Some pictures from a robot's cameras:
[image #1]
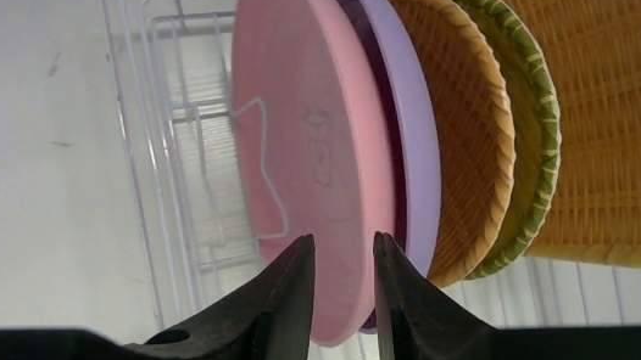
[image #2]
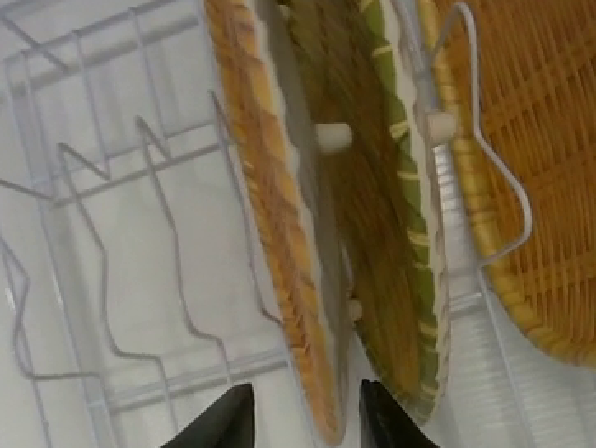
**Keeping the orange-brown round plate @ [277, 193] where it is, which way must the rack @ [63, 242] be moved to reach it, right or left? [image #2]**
right

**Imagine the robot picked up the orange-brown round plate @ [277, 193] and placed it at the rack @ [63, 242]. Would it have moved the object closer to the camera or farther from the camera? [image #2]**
farther

